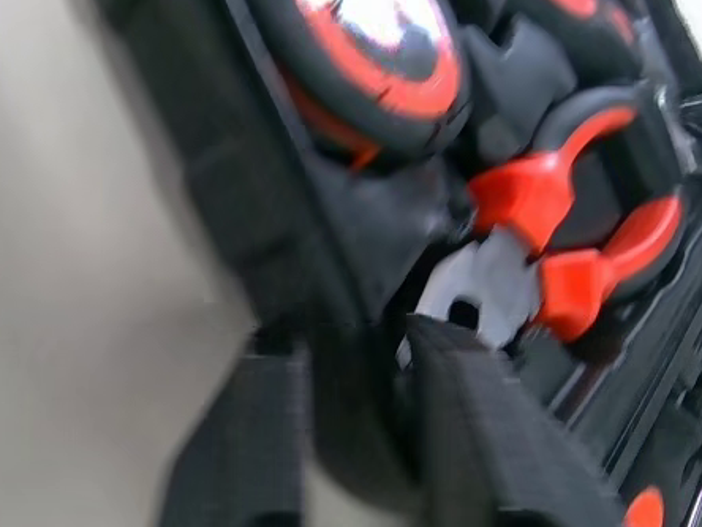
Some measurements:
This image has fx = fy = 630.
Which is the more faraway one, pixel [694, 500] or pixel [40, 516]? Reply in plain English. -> Farther: pixel [694, 500]
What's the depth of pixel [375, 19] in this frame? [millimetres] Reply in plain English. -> It's about 116 millimetres away.
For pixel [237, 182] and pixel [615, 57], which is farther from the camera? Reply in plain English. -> Pixel [615, 57] is more distant.
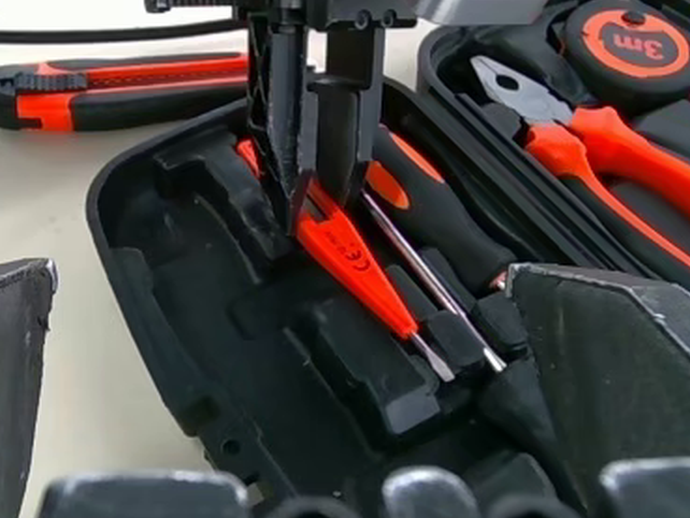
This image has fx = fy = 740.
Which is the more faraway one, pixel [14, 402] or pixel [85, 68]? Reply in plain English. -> Farther: pixel [85, 68]
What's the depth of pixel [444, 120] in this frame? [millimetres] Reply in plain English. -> It's about 293 millimetres away.
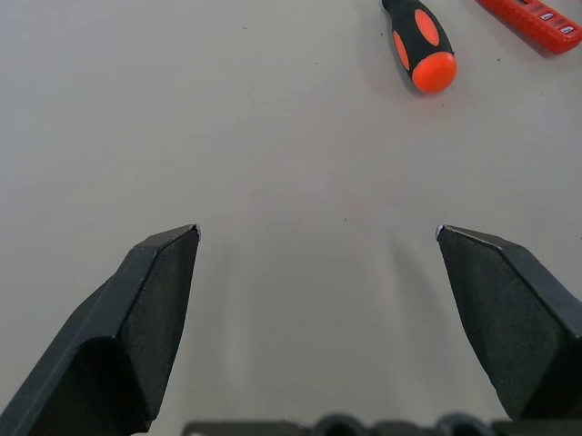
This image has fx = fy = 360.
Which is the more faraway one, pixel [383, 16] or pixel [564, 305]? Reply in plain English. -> Farther: pixel [383, 16]
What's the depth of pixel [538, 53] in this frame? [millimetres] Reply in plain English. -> It's about 199 millimetres away.
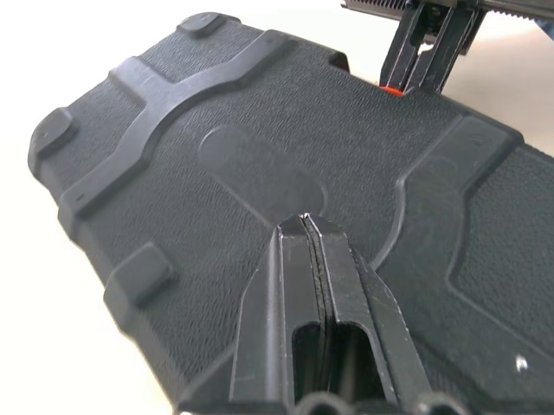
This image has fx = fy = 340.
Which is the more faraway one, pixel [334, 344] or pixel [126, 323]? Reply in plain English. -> Farther: pixel [126, 323]
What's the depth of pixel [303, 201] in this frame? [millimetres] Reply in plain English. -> It's about 116 millimetres away.
